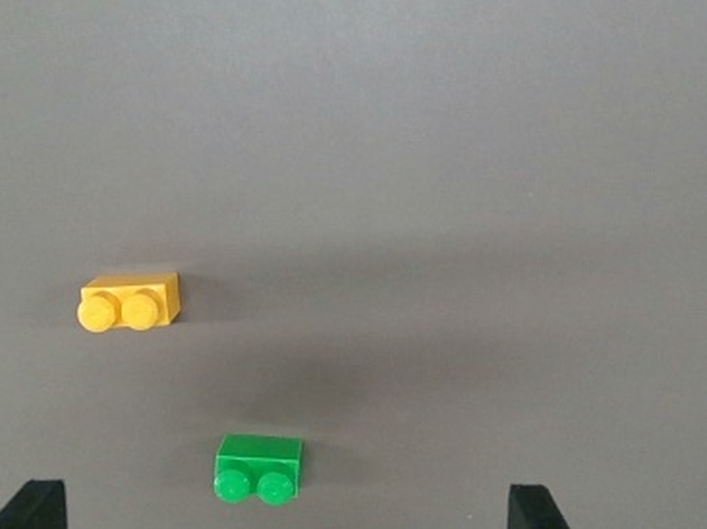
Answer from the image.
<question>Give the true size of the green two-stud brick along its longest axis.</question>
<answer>Estimated 6 cm.</answer>
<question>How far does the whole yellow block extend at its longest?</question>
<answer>Roughly 7 cm.</answer>
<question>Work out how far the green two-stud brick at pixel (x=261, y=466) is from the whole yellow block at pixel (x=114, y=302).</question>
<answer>It's about 17 cm.</answer>
